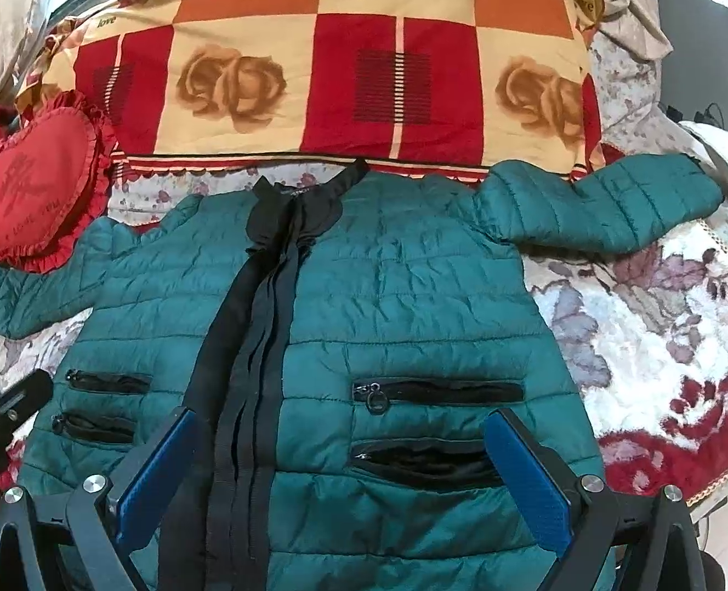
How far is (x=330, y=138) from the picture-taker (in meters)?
0.473

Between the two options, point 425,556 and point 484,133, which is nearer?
point 425,556

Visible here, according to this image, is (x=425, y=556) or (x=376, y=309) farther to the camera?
(x=376, y=309)

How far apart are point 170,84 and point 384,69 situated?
0.372 m

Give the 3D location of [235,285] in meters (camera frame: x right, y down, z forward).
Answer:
(-0.107, -0.009, 0.269)

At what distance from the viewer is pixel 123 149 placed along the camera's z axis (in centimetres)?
45.8

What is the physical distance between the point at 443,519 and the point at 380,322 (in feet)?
0.462

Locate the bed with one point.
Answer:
[664, 337]

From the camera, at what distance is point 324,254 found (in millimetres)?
311

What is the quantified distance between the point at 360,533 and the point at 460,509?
0.056 metres

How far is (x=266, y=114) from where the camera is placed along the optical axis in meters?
0.465

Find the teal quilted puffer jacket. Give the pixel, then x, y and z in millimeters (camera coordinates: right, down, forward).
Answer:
(406,309), at (32, 11, 251)

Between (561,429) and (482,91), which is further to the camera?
(482,91)

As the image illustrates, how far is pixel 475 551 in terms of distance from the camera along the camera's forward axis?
5.39 inches

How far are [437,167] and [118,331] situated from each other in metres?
0.475

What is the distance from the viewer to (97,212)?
1.601 feet

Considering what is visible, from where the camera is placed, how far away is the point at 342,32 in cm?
42.6

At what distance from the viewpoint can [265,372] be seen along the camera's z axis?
0.217 meters

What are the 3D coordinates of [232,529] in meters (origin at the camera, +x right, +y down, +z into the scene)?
(-0.073, 0.133, 0.147)
